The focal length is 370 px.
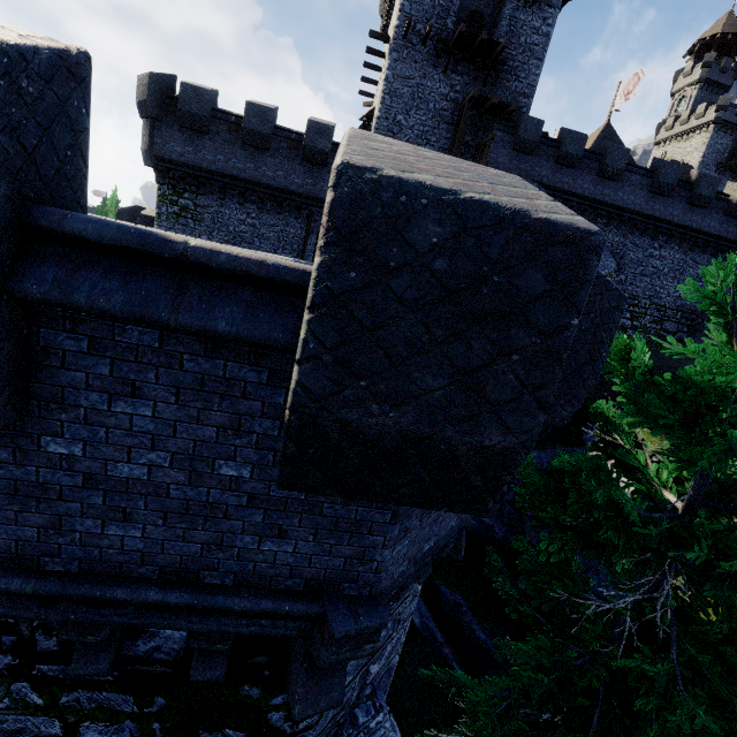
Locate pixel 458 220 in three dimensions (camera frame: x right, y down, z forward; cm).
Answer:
(41, -67, 167)

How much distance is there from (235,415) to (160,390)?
1.63 feet

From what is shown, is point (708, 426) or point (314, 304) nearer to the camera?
point (314, 304)

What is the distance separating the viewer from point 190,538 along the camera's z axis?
2748 mm

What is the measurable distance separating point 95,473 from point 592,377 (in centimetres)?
524

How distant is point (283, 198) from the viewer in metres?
19.9

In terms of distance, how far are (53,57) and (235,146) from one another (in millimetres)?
19775

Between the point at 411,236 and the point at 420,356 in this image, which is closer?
the point at 411,236

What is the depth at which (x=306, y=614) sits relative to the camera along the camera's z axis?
114 inches

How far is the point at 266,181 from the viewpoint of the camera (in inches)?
757

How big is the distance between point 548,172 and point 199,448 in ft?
89.8

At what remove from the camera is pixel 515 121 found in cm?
2275

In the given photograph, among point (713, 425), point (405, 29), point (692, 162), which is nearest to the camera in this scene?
point (713, 425)

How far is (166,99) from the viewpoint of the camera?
17828 mm

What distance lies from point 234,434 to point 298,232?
19.9m

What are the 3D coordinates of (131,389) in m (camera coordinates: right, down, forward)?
(-1.54, 0.14, 2.40)

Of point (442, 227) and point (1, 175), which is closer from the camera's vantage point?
point (442, 227)

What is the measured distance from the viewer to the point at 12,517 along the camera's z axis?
2.54 metres

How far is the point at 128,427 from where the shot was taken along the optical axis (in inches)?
97.2

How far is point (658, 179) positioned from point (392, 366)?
30.9 metres

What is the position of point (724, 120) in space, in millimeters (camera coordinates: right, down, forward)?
(49719, -34619, 51406)

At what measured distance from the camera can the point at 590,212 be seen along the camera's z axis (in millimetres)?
24641

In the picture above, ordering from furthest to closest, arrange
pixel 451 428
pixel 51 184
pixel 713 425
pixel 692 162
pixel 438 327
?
pixel 692 162, pixel 713 425, pixel 51 184, pixel 451 428, pixel 438 327
